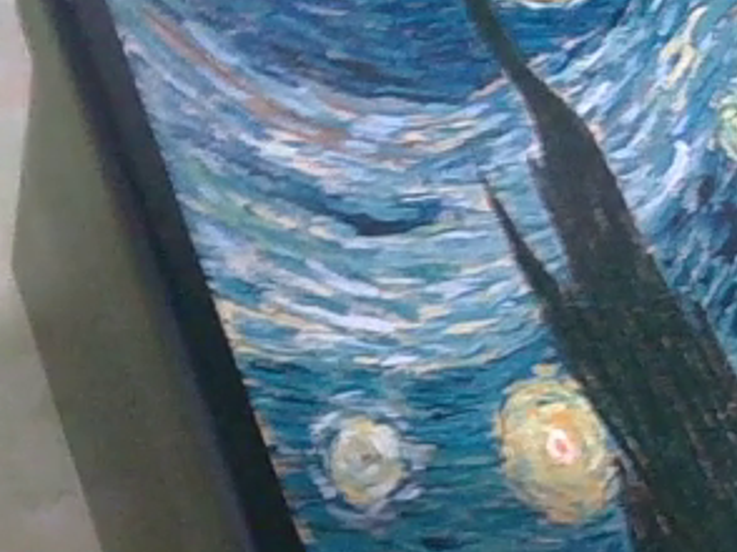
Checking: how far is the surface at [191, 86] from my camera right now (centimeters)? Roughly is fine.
10 centimeters
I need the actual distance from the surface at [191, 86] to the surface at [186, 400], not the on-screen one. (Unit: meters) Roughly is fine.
0.03 meters
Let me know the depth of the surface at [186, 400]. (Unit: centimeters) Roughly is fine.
9 centimeters
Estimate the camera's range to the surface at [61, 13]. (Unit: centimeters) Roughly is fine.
10 centimeters
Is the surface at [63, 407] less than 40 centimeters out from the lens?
yes
